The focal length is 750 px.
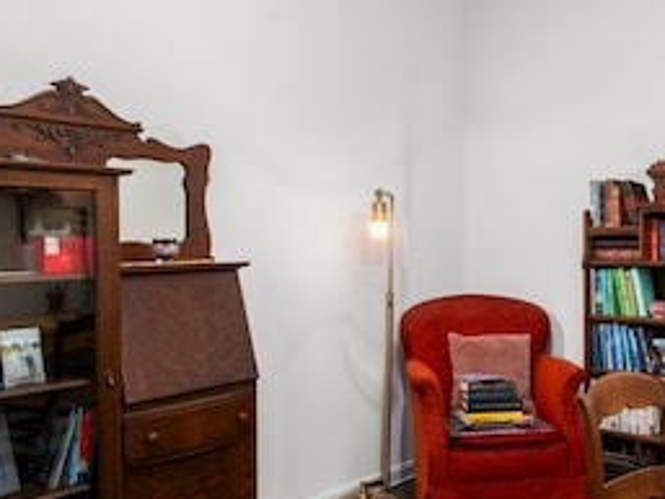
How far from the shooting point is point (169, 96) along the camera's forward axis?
123 inches

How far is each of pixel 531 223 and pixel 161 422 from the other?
90.4 inches

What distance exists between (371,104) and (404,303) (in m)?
1.06

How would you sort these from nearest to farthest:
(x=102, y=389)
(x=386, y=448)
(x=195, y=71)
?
(x=102, y=389), (x=195, y=71), (x=386, y=448)

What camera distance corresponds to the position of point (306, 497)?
11.8 ft

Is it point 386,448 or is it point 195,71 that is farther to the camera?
point 386,448

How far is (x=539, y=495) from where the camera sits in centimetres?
315

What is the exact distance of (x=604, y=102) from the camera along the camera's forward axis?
375 cm

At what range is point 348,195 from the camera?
377cm

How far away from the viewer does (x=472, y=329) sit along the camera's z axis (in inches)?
150

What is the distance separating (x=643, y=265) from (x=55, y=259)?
2389 millimetres

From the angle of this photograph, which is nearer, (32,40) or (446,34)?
(32,40)

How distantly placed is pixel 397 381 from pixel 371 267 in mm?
637

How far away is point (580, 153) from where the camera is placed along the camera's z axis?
3.85 metres

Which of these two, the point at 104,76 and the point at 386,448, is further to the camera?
the point at 386,448

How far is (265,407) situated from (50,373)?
111 centimetres

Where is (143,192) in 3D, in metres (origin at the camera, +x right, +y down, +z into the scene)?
(-0.68, -0.22, 3.02)

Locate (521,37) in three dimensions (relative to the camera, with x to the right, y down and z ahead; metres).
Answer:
(1.08, -1.21, 4.12)

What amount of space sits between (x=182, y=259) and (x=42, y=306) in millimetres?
644

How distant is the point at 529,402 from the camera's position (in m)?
3.61

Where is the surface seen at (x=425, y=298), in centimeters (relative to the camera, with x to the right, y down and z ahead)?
(53, 27, 414)

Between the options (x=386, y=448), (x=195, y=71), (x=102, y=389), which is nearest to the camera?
(x=102, y=389)

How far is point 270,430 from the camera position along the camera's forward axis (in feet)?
11.3
